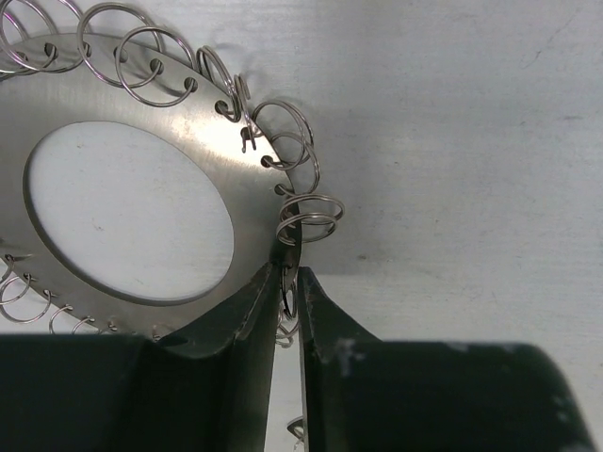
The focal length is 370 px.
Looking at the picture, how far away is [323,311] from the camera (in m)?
0.095

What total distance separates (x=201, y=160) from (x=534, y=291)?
0.141 metres

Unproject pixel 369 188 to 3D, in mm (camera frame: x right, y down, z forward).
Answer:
(25, -15, 133)

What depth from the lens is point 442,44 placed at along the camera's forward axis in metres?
0.106

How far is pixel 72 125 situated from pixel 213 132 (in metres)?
0.053

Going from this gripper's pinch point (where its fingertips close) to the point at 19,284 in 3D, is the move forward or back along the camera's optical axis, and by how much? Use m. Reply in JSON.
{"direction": "forward", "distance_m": 0.031}

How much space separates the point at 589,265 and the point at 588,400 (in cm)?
8.8

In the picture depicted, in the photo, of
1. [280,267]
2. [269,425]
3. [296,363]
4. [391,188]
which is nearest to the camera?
[391,188]

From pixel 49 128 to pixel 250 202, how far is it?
0.252 feet

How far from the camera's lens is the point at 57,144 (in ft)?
0.448

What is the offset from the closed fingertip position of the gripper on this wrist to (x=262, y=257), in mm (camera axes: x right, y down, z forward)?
(-10, -6, 4)

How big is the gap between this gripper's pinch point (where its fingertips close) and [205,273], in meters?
0.039

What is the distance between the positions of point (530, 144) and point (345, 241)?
71 mm

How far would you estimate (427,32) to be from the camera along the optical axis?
4.11 inches

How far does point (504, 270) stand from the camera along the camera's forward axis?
14.5 centimetres

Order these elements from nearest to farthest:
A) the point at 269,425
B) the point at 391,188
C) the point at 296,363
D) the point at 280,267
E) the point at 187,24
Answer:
the point at 187,24 < the point at 391,188 < the point at 280,267 < the point at 296,363 < the point at 269,425

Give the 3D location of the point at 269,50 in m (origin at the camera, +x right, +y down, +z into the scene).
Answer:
(-0.009, -0.054, 0.112)

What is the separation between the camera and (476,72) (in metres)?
0.109

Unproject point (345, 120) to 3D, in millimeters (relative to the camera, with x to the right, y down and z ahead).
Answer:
(15, -36, 121)

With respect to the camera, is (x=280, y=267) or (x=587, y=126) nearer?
(x=587, y=126)

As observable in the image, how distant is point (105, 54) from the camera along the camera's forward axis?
0.116 metres

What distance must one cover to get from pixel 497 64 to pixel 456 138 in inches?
0.93

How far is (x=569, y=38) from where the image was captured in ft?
0.333

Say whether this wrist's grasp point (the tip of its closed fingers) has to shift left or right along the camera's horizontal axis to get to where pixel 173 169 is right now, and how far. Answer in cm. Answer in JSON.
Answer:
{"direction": "left", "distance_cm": 4.2}

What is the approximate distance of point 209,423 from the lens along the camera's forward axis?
0.059m

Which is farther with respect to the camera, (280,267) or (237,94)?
(280,267)

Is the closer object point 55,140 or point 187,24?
point 187,24
